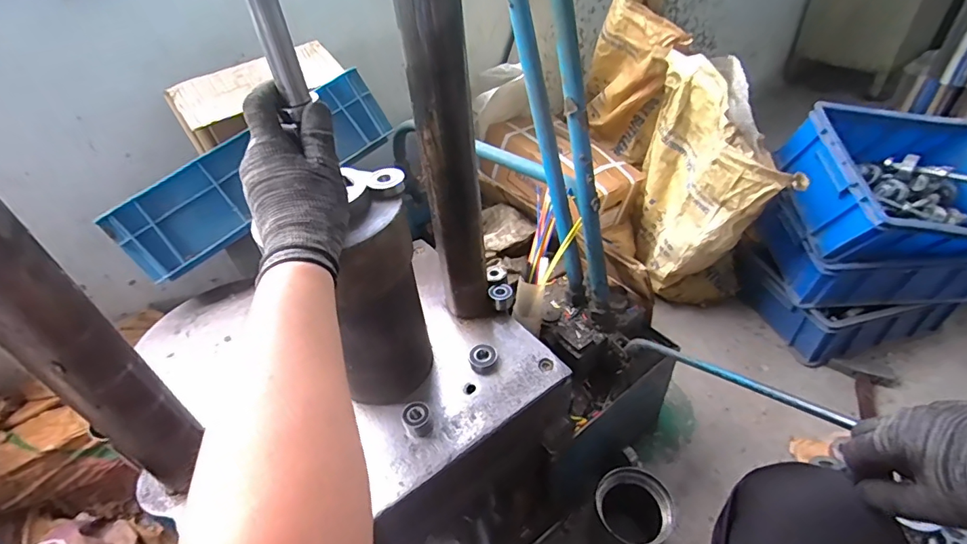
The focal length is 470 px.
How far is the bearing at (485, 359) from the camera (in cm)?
63.3
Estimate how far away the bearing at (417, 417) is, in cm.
55.9
